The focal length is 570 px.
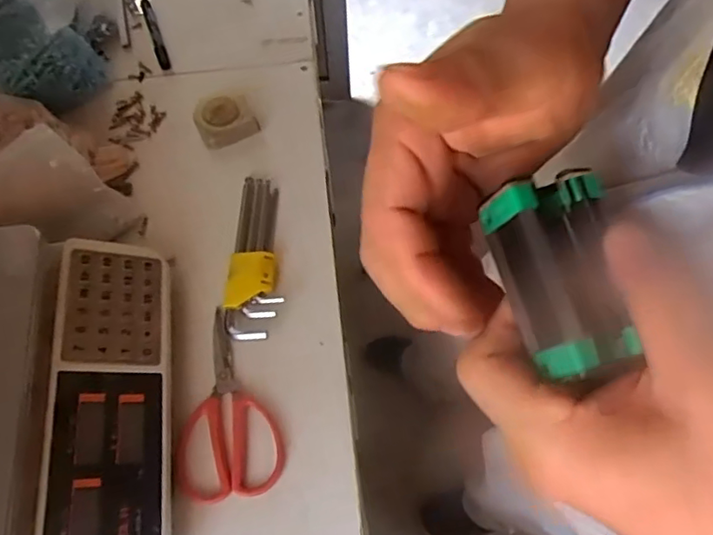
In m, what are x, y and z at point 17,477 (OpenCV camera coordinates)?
(-0.274, 0.170, 0.461)

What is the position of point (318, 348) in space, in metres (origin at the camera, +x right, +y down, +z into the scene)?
(-0.039, 0.085, 0.592)

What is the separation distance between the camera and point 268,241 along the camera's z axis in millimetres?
638

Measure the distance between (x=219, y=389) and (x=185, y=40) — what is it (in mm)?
505

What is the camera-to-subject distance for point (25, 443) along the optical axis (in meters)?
0.474

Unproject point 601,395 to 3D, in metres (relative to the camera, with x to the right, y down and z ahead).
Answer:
(0.085, 0.044, 0.196)

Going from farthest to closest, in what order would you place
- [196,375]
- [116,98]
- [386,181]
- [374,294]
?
[374,294], [116,98], [196,375], [386,181]

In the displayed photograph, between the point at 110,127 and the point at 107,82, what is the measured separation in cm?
7.5

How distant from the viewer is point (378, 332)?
144.1cm

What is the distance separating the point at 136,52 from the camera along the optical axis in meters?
0.793

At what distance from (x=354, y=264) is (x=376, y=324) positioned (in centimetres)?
17.3

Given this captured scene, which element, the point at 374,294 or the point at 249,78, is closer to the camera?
the point at 249,78

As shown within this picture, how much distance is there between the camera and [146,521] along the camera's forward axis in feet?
1.615

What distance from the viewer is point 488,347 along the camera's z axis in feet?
0.722

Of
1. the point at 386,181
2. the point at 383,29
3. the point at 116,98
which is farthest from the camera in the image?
the point at 383,29

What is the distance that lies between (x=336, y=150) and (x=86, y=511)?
1.214 meters

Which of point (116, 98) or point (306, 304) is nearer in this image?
point (306, 304)

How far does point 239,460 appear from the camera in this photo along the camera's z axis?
541mm

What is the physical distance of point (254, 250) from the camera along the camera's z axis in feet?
2.051

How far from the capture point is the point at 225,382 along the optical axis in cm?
57.2

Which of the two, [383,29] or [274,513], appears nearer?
[274,513]

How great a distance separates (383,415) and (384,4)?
1.400 metres

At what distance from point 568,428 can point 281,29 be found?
2.475 ft
